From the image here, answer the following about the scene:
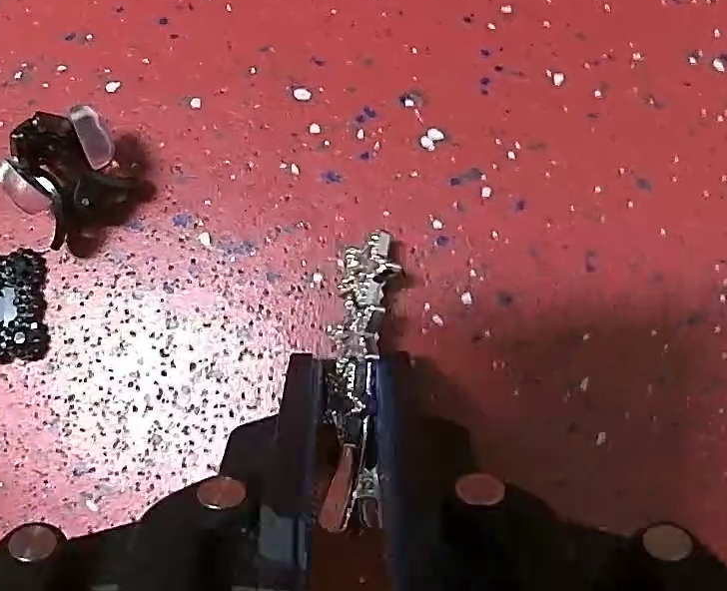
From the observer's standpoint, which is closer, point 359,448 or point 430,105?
point 359,448

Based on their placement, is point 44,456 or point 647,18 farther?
point 647,18

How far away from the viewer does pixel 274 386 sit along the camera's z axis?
0.133m

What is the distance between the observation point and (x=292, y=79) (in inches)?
5.76

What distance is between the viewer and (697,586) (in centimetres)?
6.3

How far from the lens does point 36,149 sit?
114 mm

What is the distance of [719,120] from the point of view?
0.473 feet

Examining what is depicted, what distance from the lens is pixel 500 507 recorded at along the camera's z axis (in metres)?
0.080

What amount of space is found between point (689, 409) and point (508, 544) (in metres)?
0.083

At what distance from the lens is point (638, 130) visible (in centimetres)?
14.4

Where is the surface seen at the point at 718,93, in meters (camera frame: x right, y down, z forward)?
(0.101, -0.054, 0.146)

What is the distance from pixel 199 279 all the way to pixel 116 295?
0.068 ft

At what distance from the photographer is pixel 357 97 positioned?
145 millimetres

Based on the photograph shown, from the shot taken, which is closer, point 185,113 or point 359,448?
point 359,448

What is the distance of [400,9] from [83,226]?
9.9 cm

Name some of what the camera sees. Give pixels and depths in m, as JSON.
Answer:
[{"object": "silver star hair clip", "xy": [367, 281], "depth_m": 0.133}]

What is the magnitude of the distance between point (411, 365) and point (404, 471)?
42 mm

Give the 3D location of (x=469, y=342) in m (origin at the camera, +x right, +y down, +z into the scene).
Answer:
(0.023, 0.011, 0.134)
